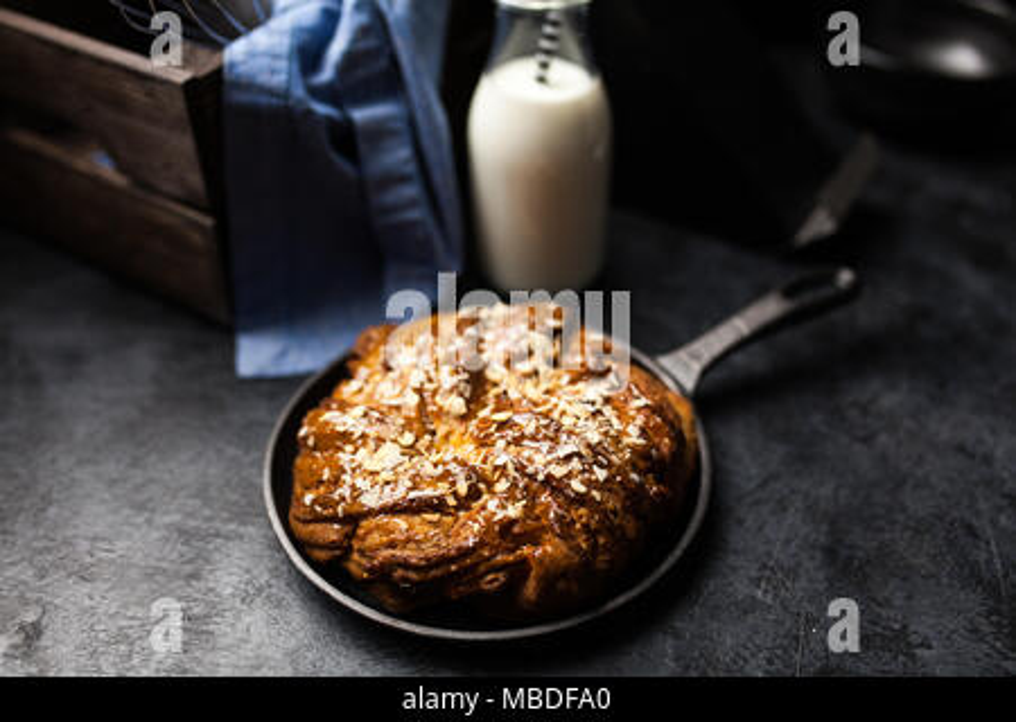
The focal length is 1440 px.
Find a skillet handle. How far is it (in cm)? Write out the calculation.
Pixel: (762, 321)
Opposite edges: (669, 371), (854, 274)
Span in pixels = sqrt((854 - 669)^2 + (371 - 274)^2) = 209 px
Real span: about 12.1 cm
Depth = focal length * real span / span in pixels = 1440 * 12.1 / 209 = 83.4 cm
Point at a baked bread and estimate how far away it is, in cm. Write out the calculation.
Pixel: (488, 463)
Opposite edges: (294, 477), (696, 450)
Span in pixels = sqrt((696 - 294)^2 + (477 - 450)^2) = 403 px
Real span: about 19.5 cm
Depth = focal length * real span / span in pixels = 1440 * 19.5 / 403 = 69.7 cm
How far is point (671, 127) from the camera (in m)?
0.910
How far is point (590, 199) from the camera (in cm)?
86.1
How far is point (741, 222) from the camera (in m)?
0.938
